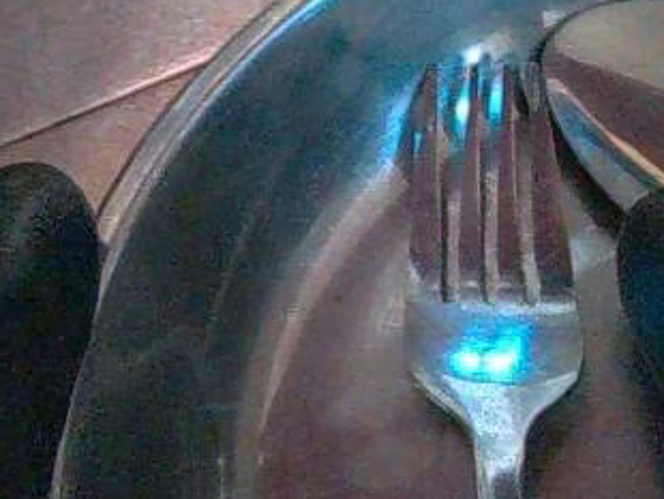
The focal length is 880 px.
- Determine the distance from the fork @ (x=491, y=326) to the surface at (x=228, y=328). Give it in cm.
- Just about 3.7 cm.
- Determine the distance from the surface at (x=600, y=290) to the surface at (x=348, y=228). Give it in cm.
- Just about 3.9 cm.
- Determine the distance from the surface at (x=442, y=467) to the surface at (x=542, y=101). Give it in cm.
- Just about 5.7 cm.
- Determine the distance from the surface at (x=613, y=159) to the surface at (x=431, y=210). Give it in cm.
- Just about 2.7 cm.
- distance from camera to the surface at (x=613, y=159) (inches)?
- Looks like 4.9 in.
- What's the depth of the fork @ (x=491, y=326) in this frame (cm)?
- The depth is 11.4 cm.
